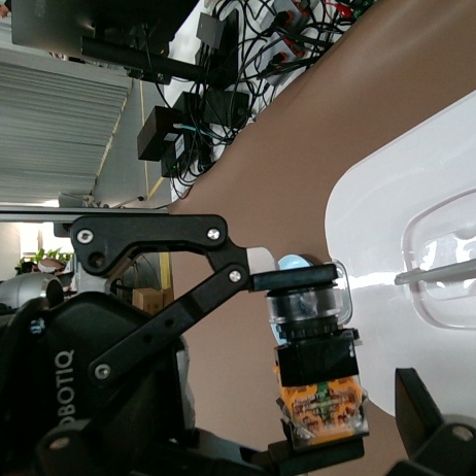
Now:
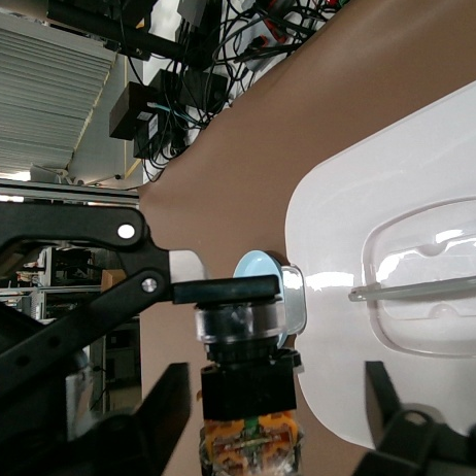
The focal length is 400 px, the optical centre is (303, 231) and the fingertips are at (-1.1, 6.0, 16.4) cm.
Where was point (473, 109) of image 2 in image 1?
out of view
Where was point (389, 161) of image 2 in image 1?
[421, 157]
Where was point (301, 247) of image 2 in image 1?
[342, 243]
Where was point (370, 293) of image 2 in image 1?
[413, 275]
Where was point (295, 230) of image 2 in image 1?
[335, 228]
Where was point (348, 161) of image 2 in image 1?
[381, 160]
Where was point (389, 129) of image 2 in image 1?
[417, 128]
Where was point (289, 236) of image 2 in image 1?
[329, 234]
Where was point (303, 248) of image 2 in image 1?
[344, 244]
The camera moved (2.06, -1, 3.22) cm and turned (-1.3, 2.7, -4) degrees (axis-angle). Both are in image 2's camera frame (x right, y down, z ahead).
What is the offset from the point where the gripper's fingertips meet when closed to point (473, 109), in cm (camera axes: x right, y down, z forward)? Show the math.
Match in image 1: out of view, so can't triangulate
Estimated depth ≈ 24.5 cm
Right of the camera = (x − centre x) × depth / focal length = (473 − 303) × 24.5 / 400 = 10.4 cm
Down from the camera = (y − centre y) × depth / focal length = (109 − 231) × 24.5 / 400 = -7.5 cm
From the fingertips = (right, down, depth) − fingertips = (10.4, -7.5, 24.5) − (-1.1, 6.0, 16.4) = (11.5, -13.5, 8.1) cm
Between the fingers? no
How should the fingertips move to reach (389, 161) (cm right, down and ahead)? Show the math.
Match in image 1: (421, 157)
Lens distortion: small
Without the rotation = (421, 157) rotated by (1.3, -2.7, 4) degrees = (406, 156)
Shift in x = 406 − 389 = 17 px
Pixels from centre = 406 − 303 = 103 px
Depth = (focal length × move right − pixels from centre × move ahead) / shift = (400 × 2.06 − 103 × 3.22) / 17 = (824 − 331.66) / 17 = 492.34 / 17 = 29.0 cm
Right of the camera = (x − centre x) × depth / focal length = (389 − 303) × 29.0 / 400 = 6.2 cm
Down from the camera = (y − centre y) × depth / focal length = (161 − 231) × 29.0 / 400 = -5.1 cm
From the fingertips = (right, down, depth) − fingertips = (6.2, -5.1, 29.0) − (-1.1, 6.0, 16.4) = (7.3, -11.1, 12.6) cm
Between the fingers? no
